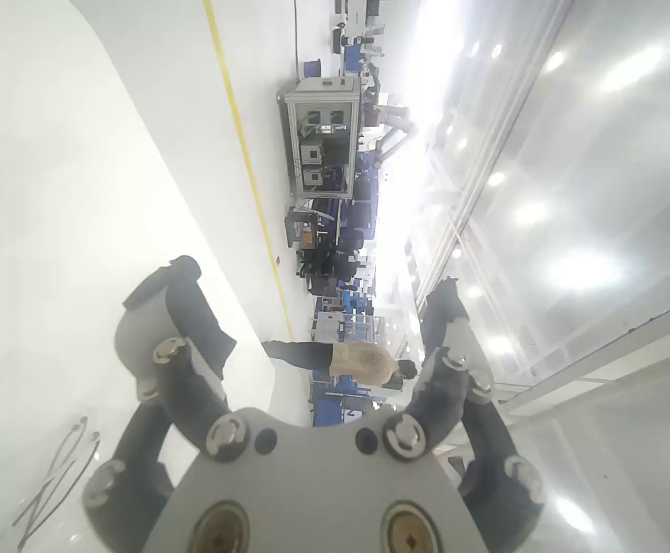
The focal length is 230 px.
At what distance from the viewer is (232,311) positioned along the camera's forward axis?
1.799 feet

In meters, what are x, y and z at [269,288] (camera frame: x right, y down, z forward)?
(-0.626, 0.167, 2.776)

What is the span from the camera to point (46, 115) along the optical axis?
19.7cm

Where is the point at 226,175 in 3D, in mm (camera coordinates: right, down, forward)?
(-699, -727, 1702)

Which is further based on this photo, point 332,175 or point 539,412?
point 539,412

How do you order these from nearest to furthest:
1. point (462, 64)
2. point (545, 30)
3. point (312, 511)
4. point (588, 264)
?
point (312, 511)
point (588, 264)
point (545, 30)
point (462, 64)

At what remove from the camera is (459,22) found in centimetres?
466.0

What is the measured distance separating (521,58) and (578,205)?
2752 mm

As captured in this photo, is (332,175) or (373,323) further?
(373,323)

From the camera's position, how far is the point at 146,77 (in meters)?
1.028

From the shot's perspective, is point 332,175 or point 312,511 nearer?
point 312,511

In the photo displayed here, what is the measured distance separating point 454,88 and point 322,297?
583.9 cm

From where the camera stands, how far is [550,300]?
12.242 ft

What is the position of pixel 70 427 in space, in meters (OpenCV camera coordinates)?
(-0.242, 0.147, 0.225)

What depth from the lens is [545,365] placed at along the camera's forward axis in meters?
4.016

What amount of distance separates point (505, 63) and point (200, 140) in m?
5.781

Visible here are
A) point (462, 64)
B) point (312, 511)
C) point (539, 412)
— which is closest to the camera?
point (312, 511)

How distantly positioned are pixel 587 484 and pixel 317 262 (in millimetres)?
4994

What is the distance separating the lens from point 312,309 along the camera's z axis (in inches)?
240.16

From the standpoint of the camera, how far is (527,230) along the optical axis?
13.174ft

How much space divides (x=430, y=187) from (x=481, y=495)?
6663mm

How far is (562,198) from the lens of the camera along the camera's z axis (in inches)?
137.02

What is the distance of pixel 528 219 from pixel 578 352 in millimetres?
2187
